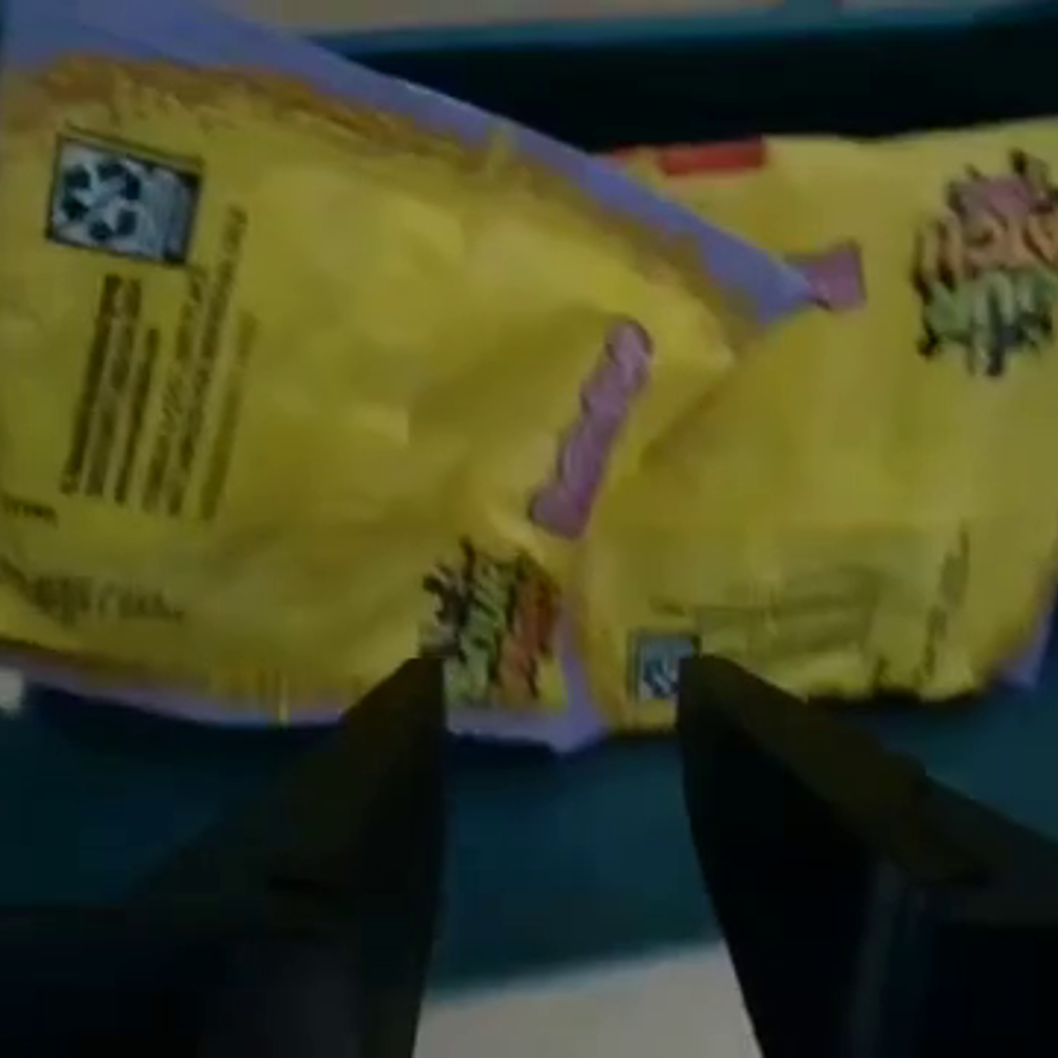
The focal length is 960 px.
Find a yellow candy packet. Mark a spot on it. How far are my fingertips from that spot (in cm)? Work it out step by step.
Where the fingertips would meet: at (550, 703), depth ≈ 11.0 cm
Yellow candy packet: at (830, 542), depth ≈ 12.1 cm
Forward = object depth − fingertip depth = 12.1 − 11.0 = 1.1 cm
Right of the fingertips ≈ 3.7 cm
Down from the fingertips ≈ -1.8 cm
Total distance = √(forward² + right² + down²) = √(1.1² + 3.7² + (-1.8)²) = 4.3 cm
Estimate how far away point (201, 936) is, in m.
0.039
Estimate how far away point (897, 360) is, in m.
0.115
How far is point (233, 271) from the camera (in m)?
0.099
